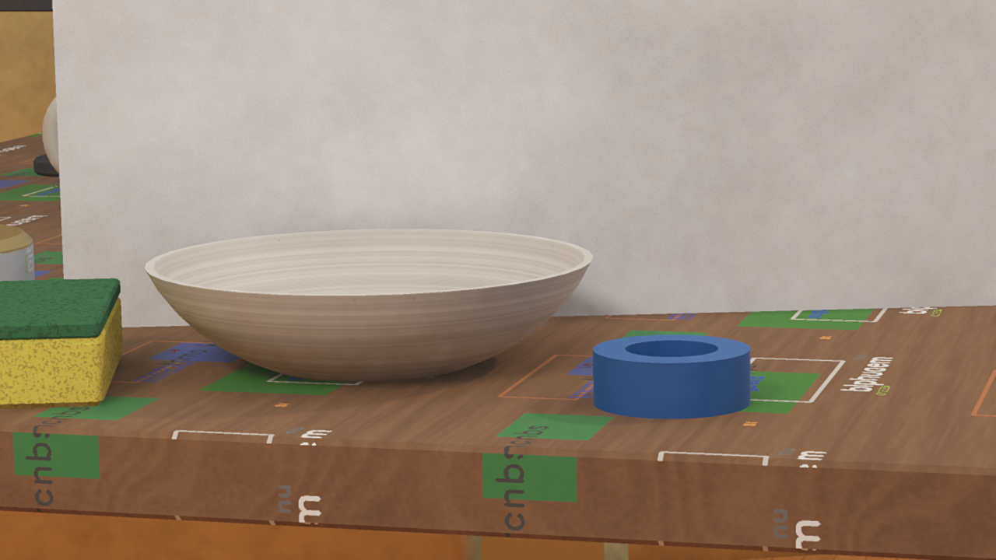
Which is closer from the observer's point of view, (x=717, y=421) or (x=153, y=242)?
(x=717, y=421)

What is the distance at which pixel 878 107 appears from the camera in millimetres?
1113

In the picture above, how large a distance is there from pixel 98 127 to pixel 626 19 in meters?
0.22

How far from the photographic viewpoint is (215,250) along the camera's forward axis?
106.6 cm

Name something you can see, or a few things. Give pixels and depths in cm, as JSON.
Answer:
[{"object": "bowl", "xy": [369, 320], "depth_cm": 94.4}]

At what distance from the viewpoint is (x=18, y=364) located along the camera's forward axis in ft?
3.10

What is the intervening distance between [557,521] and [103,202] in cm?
30.9

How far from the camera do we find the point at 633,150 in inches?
43.71

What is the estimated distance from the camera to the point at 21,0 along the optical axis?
1.71 m

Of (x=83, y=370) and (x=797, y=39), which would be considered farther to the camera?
(x=797, y=39)

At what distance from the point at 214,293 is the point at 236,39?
0.17m

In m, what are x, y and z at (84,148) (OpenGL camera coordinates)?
(-0.166, 0.053, -1.098)

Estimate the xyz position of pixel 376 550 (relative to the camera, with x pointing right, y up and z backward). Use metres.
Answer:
(-0.170, -0.377, -3.810)

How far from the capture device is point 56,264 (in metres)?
1.28

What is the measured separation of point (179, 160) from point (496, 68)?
0.13 metres

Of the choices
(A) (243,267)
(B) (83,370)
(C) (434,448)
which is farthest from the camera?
(A) (243,267)

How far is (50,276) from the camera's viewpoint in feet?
4.09

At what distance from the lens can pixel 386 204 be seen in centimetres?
110.8
